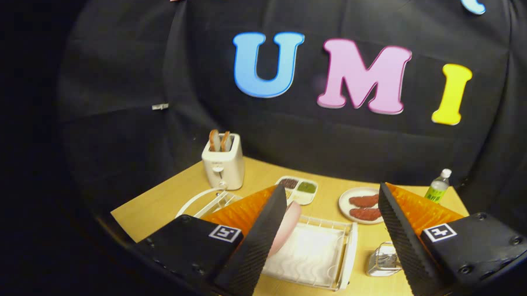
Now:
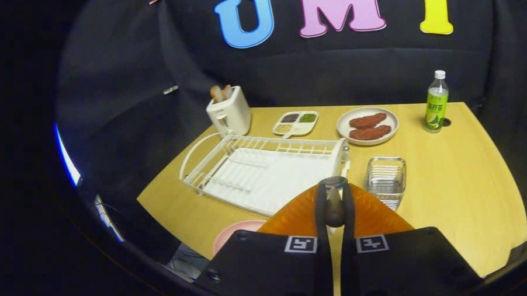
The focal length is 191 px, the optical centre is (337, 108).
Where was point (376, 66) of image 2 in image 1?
[381, 146]
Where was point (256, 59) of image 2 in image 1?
[262, 111]
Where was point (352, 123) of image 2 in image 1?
[351, 201]
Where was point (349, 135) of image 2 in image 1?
[350, 213]
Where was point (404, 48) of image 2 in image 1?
[411, 134]
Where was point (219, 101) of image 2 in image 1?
[217, 150]
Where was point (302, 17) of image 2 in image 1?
[324, 82]
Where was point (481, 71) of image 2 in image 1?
[472, 157]
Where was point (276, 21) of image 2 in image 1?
[295, 78]
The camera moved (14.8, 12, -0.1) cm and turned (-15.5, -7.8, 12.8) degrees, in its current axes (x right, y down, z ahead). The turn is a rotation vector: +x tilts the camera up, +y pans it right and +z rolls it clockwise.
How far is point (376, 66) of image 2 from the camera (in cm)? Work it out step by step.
Match in image 1: (381, 146)
Lens distortion: too large to triangulate
Depth ≈ 78.9 cm
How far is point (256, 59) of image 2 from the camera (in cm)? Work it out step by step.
Match in image 1: (262, 111)
Lens distortion: too large to triangulate
Depth ≈ 82.8 cm
